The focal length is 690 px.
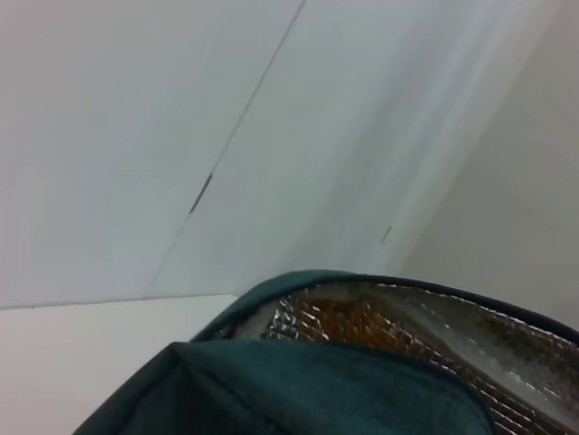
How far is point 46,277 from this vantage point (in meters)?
0.539

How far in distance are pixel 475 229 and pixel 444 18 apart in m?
0.864

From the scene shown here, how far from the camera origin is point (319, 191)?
93.4 cm

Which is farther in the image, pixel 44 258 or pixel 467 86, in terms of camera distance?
pixel 467 86

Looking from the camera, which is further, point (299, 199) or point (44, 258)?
point (299, 199)

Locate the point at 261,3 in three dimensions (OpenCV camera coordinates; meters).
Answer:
(-0.024, -0.178, 0.578)

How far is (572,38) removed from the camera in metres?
1.694

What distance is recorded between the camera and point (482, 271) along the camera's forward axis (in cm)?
174.2

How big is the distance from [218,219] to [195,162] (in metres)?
0.113

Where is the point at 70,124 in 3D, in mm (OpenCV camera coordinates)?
(-148, -63, 467)

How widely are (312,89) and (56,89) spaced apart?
13.94 inches

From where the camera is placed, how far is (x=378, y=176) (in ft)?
3.729

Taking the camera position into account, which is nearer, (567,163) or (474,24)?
(474,24)

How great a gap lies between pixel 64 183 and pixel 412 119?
28.83 inches

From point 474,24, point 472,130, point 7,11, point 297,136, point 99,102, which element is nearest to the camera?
point 7,11

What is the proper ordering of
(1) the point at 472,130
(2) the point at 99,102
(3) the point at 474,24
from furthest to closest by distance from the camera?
(1) the point at 472,130 → (3) the point at 474,24 → (2) the point at 99,102

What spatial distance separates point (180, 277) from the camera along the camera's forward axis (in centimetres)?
72.7

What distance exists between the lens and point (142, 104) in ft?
1.704

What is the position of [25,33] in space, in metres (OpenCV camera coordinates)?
(-0.151, -0.105, 0.398)

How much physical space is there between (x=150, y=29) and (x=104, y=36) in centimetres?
4.2

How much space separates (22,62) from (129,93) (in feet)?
0.331

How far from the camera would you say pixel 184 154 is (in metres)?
0.603

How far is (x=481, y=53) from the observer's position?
125.5 centimetres
